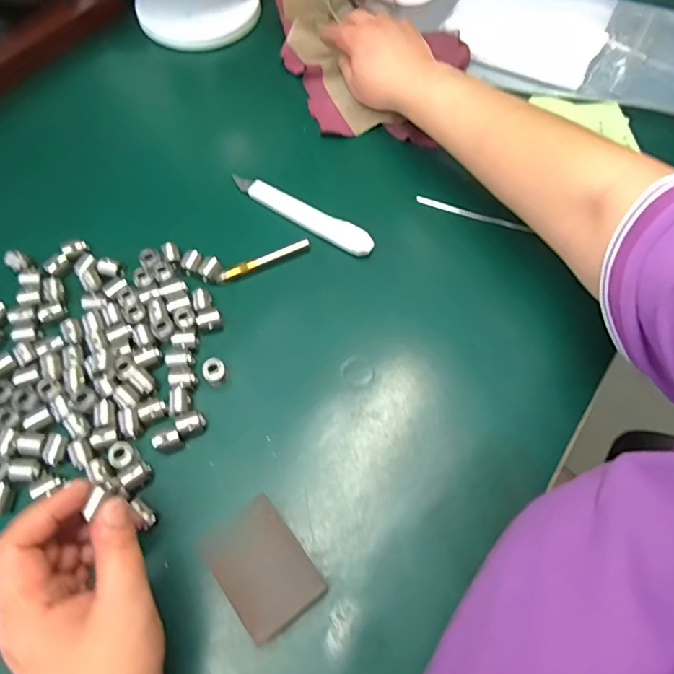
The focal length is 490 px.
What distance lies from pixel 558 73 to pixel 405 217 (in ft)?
0.839

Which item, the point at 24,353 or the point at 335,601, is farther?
the point at 24,353

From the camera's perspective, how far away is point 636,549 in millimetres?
226

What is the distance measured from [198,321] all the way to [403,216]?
199 mm

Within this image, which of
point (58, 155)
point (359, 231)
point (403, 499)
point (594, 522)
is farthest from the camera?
point (58, 155)

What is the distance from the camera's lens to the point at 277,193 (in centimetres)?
43.5

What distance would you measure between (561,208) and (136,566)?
0.345 metres

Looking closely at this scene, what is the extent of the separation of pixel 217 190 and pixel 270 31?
0.668 ft

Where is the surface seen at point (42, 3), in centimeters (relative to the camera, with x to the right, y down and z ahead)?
(-32.2, -36.4, 53.6)

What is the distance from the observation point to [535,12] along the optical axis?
526mm

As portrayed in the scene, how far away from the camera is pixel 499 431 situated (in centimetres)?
35.1

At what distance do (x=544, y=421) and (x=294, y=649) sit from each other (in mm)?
224

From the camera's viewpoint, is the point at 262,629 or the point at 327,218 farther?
the point at 327,218

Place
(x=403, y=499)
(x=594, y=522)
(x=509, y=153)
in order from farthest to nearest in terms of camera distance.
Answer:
(x=509, y=153) → (x=403, y=499) → (x=594, y=522)

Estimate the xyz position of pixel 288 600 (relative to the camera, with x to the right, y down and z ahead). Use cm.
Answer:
(-2.9, 15.5, 28.8)

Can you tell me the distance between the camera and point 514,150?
14.33 inches

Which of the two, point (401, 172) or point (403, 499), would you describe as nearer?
point (403, 499)

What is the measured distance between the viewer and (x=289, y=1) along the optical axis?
1.707 ft

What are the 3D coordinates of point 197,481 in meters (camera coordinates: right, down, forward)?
(-0.095, 0.098, 0.333)

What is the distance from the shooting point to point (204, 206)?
0.473m

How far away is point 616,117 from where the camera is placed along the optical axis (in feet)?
1.527

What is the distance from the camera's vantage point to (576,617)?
0.741 ft

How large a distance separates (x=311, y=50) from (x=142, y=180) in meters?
0.222
